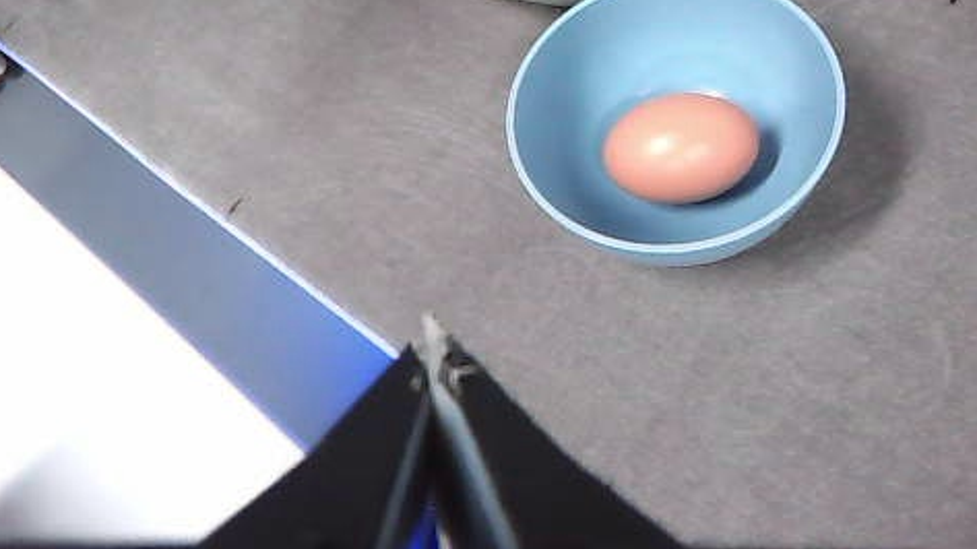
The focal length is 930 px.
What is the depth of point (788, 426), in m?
0.332
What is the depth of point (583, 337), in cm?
36.9
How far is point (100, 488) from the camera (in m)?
0.402
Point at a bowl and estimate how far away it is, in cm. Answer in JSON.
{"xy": [678, 31], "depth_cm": 38.2}
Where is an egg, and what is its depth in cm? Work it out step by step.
Location: (682, 147)
Endpoints: (604, 148), (759, 148)
Size in the image = 759 - 604 = 155 px
Physical size: about 5.9 cm
Distance from the camera = focal length * physical size / size in the image = 930 * 5.9 / 155 = 35.4 cm
